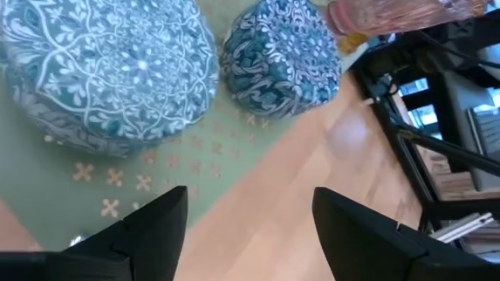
The camera's distance to the blue patterned holder near <282, 59> comes out to 0.120 meters.
The alignment correction needed for the blue patterned holder near <282, 59> in the tool frame is 0.015 meters to the right and 0.050 meters up.
